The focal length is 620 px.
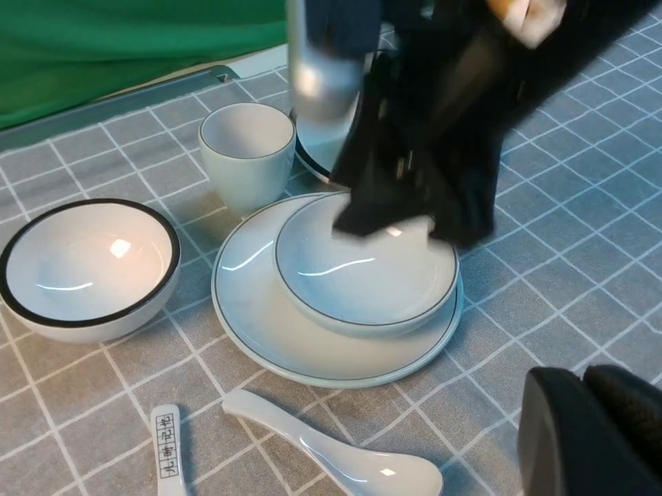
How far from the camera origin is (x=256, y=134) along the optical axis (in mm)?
502

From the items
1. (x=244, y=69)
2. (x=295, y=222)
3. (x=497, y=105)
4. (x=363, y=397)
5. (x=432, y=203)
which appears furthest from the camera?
(x=244, y=69)

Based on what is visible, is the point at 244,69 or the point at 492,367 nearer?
the point at 492,367

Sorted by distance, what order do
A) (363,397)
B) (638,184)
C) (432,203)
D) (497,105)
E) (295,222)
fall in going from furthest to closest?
(638,184)
(295,222)
(363,397)
(432,203)
(497,105)

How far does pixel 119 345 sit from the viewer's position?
1.402ft

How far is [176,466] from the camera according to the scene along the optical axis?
14.33 inches

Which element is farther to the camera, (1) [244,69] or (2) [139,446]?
(1) [244,69]

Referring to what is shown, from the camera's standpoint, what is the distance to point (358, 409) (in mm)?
407

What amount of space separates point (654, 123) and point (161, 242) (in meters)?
0.52

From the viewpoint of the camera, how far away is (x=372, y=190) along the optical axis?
0.30 meters

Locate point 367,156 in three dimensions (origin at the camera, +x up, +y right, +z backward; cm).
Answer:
(4.5, 1.8, -30.3)

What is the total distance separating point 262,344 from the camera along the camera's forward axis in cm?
41.8

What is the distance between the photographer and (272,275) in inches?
18.34

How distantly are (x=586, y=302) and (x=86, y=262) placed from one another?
14.65 inches

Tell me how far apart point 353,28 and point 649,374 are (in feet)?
1.21

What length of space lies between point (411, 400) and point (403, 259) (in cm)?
11.6

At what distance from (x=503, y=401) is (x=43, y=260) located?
0.33m

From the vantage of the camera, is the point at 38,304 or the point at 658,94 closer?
the point at 38,304

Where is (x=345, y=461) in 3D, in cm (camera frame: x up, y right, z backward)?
(-12.9, 0.9, -37.4)

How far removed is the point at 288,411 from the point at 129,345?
0.394ft

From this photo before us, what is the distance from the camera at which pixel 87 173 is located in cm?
54.3

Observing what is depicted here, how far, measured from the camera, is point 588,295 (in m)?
0.49

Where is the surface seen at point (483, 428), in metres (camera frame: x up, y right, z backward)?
(-0.116, 0.098, -0.400)
